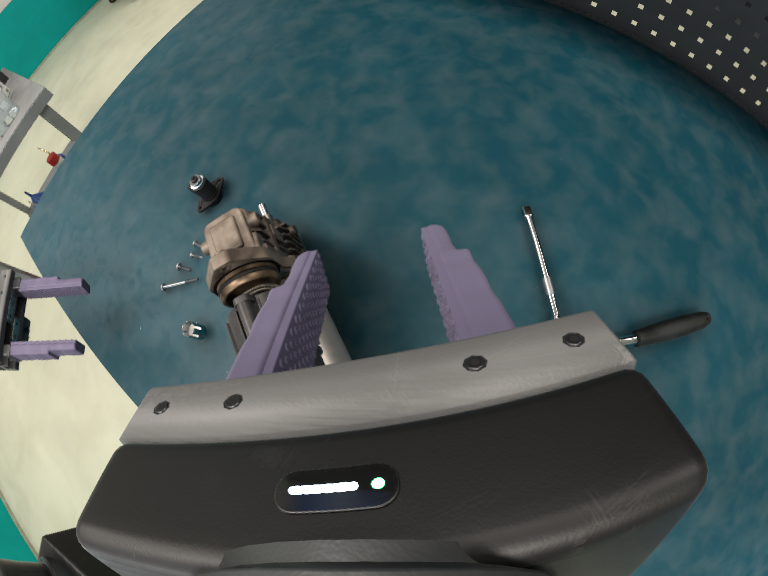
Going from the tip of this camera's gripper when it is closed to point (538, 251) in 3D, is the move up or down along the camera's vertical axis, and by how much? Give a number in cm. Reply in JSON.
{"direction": "up", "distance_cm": 2.4}

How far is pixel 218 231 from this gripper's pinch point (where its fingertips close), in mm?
149

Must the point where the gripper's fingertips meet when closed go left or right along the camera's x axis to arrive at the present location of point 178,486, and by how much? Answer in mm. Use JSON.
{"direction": "left", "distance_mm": 31}

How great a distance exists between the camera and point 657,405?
0.046 metres

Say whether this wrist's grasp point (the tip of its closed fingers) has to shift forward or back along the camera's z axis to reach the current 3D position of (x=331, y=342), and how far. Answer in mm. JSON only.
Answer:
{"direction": "forward", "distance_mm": 140}

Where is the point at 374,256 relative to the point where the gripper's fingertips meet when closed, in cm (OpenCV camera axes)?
(-0.5, -2.0, 21.2)

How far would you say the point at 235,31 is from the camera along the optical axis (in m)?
0.556

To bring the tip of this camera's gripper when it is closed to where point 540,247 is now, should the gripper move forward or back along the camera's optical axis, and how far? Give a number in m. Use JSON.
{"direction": "forward", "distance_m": 0.177}

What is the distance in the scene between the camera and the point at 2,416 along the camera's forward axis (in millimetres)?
1342

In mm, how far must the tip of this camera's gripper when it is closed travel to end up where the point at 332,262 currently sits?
223

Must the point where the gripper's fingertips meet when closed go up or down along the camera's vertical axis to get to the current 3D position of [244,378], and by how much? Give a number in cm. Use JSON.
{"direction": "down", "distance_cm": 3.4}

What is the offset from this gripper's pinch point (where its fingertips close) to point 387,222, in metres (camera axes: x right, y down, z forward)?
(0.009, -0.058, 0.220)

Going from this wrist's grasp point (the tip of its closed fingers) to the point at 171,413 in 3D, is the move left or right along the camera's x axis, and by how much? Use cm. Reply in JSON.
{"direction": "left", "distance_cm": 4.3}

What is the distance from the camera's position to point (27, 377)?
4.491ft

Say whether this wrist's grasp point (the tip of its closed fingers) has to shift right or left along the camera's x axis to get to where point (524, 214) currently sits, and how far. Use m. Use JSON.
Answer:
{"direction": "right", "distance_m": 0.157}

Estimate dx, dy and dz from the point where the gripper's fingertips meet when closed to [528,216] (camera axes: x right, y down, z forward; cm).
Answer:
(16.0, -6.3, 18.8)

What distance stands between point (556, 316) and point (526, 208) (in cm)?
12.2

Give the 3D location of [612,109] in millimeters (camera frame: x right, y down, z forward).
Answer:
(318, -248, 408)
